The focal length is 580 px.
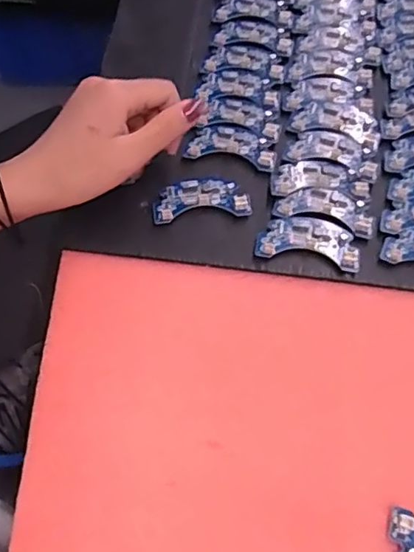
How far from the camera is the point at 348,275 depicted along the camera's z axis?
1.257 ft

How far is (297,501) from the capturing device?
13.08 inches

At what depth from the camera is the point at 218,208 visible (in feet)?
1.310

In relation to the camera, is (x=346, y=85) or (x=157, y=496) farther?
(x=346, y=85)

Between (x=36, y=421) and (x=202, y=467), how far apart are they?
10.3 centimetres

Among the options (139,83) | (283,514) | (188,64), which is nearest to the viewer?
(283,514)

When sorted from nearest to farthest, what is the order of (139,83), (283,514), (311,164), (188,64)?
(283,514) → (139,83) → (311,164) → (188,64)

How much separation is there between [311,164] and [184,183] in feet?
0.296

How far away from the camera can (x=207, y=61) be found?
0.455 meters

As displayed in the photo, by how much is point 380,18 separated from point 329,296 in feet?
0.816

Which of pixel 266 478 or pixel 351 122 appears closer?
pixel 266 478

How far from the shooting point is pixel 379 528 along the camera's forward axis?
1.081 ft

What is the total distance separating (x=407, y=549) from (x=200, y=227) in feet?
0.720

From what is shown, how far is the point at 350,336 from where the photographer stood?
0.372 m

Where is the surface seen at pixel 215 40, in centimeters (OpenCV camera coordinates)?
(0.7, -19.0, 46.6)

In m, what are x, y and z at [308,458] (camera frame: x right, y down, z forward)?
(0.057, 0.104, 0.342)

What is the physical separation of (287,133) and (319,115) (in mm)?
29

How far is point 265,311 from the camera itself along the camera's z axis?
38.0cm

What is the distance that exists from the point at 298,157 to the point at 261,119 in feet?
0.136

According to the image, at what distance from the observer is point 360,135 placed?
0.426 meters

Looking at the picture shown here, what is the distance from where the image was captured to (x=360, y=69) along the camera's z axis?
0.454 metres

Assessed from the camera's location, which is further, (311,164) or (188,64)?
(188,64)

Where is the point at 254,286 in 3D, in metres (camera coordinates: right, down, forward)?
(0.031, 0.007, 0.386)
